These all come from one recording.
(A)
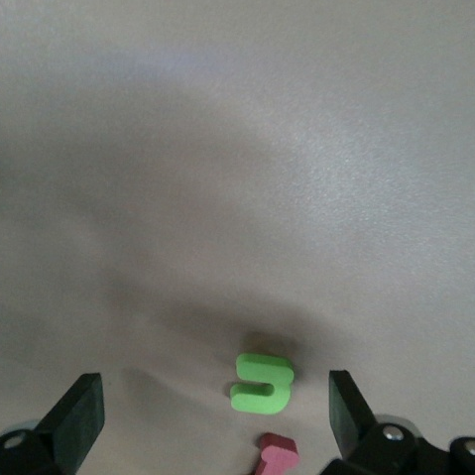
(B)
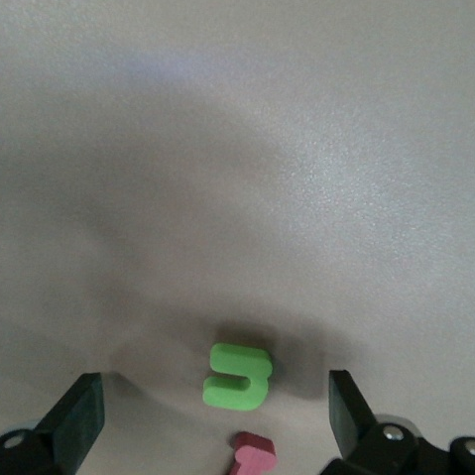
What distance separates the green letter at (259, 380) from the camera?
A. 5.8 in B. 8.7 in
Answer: A. 5.8 in
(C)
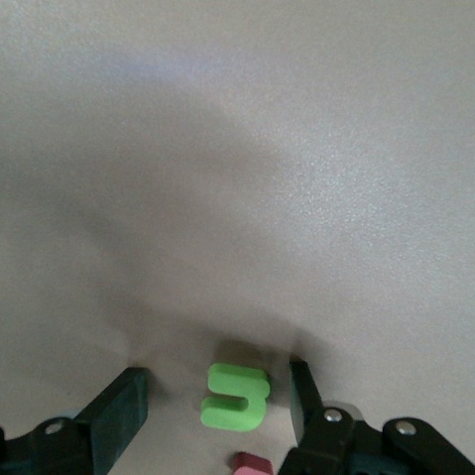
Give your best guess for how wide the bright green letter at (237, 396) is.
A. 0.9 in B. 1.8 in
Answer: A. 0.9 in
